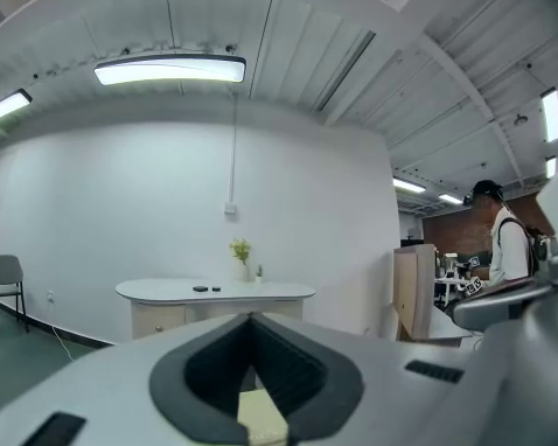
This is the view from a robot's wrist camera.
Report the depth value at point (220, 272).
around 1346 mm

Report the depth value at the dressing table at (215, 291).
around 930 mm

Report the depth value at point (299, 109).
around 1902 mm

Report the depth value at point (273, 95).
around 1717 mm

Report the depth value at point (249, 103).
around 1706 mm

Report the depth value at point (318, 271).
around 1628 mm

